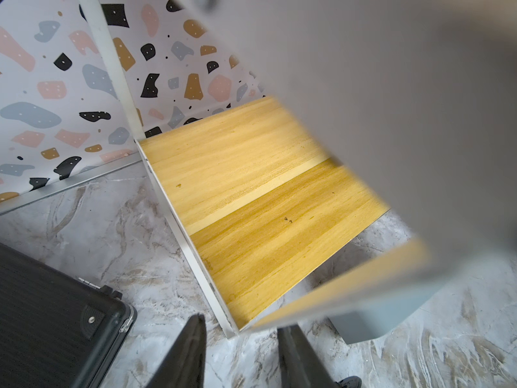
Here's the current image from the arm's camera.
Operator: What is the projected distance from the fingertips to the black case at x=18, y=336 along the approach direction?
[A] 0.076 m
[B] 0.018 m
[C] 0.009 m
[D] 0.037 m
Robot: A
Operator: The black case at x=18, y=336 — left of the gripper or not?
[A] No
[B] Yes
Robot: B
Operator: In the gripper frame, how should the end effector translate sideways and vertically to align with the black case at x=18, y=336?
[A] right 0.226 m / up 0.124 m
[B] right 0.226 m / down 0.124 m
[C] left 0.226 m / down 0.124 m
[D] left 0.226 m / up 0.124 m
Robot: C
